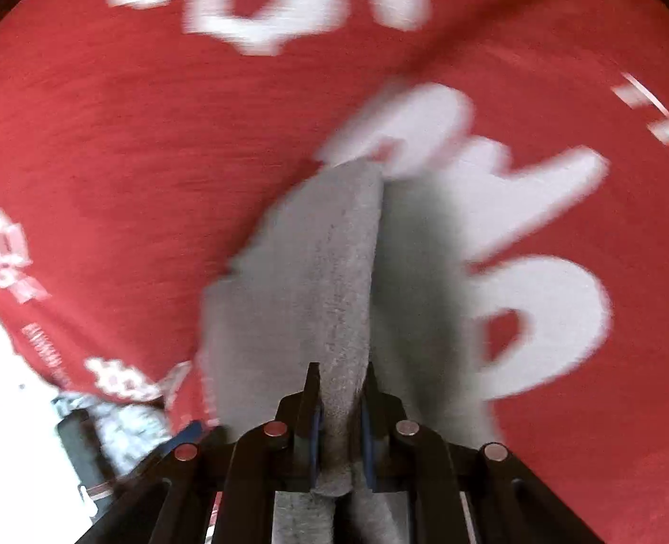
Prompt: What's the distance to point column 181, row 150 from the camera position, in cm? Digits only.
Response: 18.2

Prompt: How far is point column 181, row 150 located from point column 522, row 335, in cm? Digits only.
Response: 23.9

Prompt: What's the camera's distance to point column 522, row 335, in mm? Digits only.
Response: 108

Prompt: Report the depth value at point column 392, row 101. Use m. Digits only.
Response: 0.186

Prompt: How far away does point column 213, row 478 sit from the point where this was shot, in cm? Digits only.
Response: 6.1

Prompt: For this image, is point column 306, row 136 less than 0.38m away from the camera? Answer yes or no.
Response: Yes.

